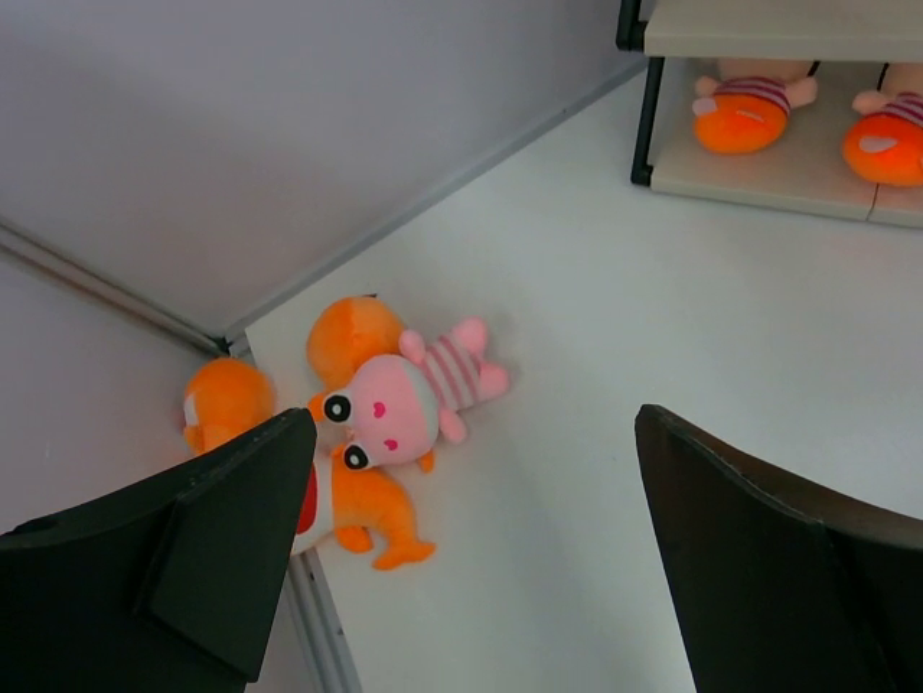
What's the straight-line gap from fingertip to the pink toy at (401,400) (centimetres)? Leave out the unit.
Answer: 42.7
